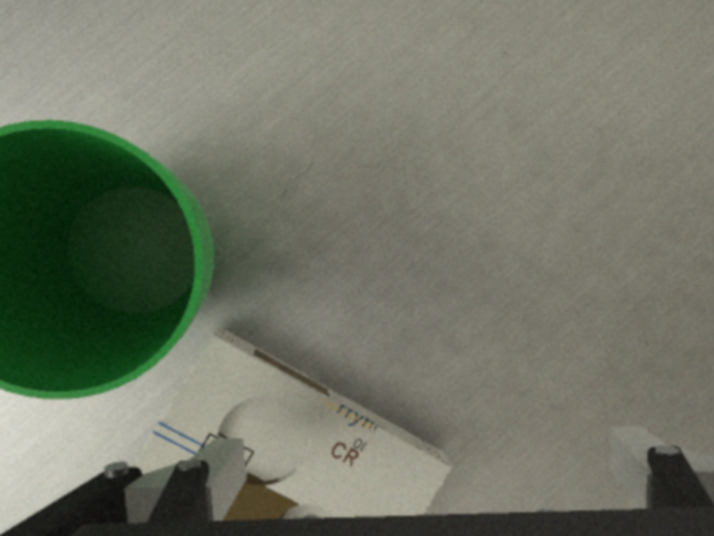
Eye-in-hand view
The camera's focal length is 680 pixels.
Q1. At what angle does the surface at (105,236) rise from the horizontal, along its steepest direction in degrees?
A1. approximately 0 deg

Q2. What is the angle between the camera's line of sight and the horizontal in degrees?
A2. approximately 83 deg

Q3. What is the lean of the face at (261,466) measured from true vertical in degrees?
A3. approximately 90 deg

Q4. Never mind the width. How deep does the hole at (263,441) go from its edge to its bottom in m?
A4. approximately 0.004 meters

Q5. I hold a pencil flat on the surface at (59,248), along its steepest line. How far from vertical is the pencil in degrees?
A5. approximately 13 deg

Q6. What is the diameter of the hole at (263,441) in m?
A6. approximately 0.025 meters

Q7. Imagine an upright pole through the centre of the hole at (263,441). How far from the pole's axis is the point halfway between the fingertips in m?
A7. approximately 0.038 meters

